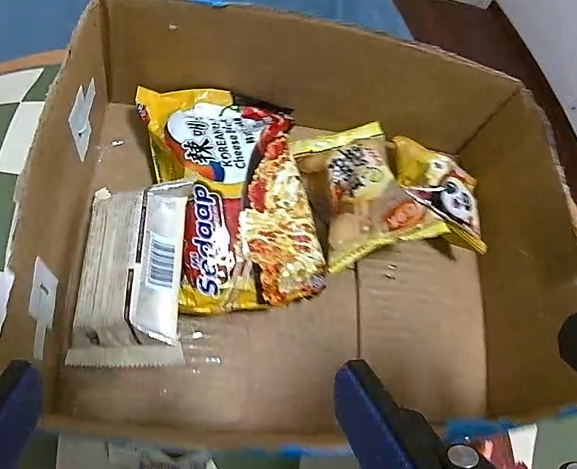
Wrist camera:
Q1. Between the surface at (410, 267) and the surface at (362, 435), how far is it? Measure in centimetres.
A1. 25.7

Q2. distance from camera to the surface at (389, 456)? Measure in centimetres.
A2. 8.4

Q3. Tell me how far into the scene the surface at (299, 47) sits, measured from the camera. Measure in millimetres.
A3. 292

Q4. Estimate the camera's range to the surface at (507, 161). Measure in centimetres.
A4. 34.3

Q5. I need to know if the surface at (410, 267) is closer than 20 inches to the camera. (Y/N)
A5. Y

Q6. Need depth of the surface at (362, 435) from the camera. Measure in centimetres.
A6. 9.6

